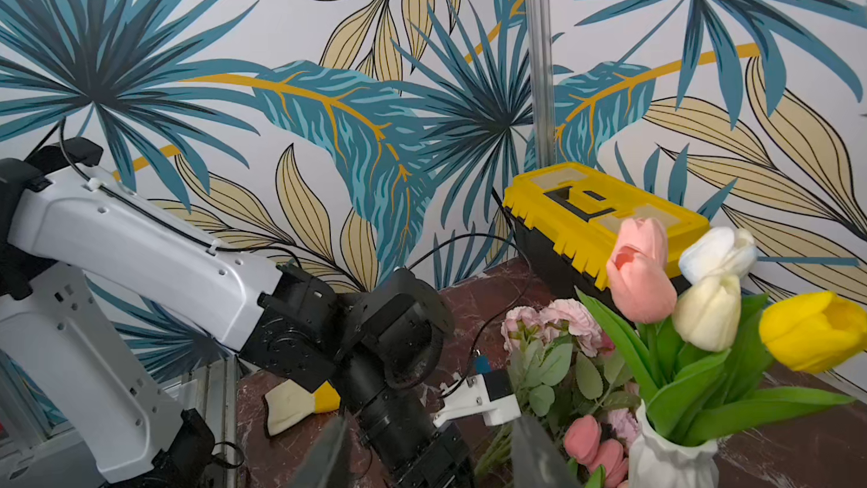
[request] Looking at the image, how far left or right of the fingertips is the coral-pink fabric tulip located at x=643, y=292? Give it in millimeters. Format: JSON Use signs: + is right.
[reply] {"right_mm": 121}
[request] Suppose you drive the end effector forward by 50 mm. Would you still come up short of the coral-pink fabric tulip located at x=643, y=292? Format: JSON
[reply] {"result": true}
[request] What's the fingertip-to-target distance if the target is the yellow tulip located at x=815, y=326? Give it in millimeters. Format: JSON
[reply] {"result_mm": 211}
[request] Should the TCP slide left or right to align with the bloom located at x=705, y=313? Format: JSON
[reply] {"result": "right"}
[request] Project the fingertip-to-bloom located at x=705, y=313 vector onto the approach axis: how long is it? Give it in millimeters. Format: JSON
[reply] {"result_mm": 117}
